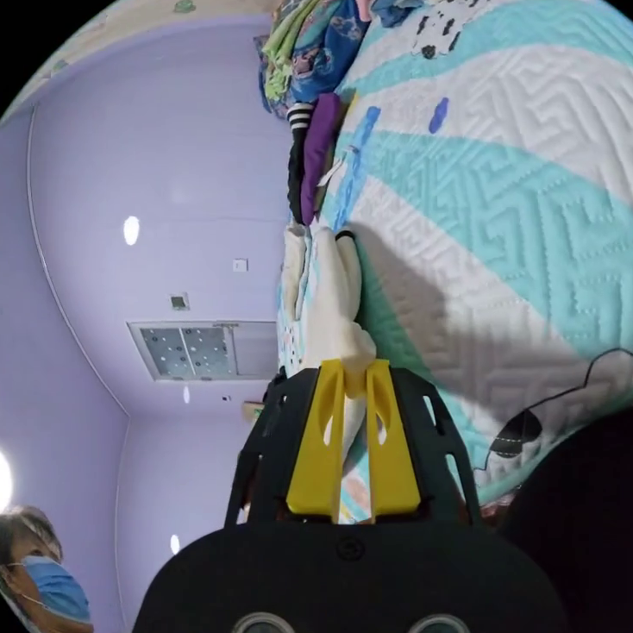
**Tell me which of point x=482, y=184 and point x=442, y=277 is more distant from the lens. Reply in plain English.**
I'd go with point x=442, y=277.

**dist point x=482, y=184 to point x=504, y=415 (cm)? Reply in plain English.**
About 12.3cm apart.

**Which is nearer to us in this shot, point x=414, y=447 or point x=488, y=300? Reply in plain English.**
Pretty sure it's point x=414, y=447.

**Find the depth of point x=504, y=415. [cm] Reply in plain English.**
9.3cm.

